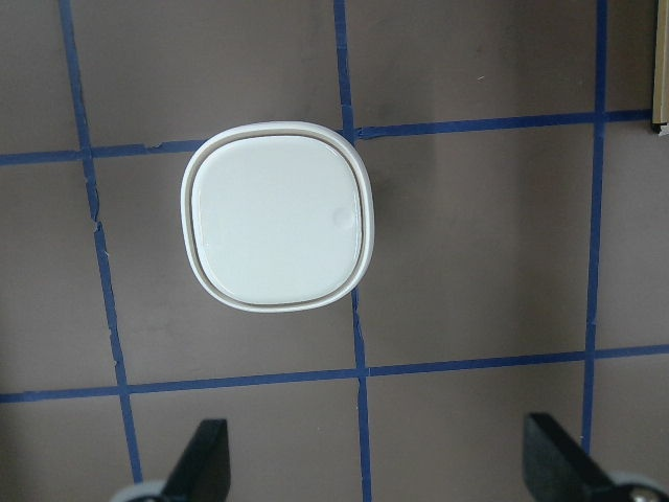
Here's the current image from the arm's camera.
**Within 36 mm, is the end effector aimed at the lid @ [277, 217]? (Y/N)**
N

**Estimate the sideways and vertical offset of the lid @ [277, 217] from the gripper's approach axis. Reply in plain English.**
You'd move 53 mm to the left and 66 mm up.

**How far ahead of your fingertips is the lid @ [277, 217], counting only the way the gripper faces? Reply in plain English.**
About 177 mm, forward only.

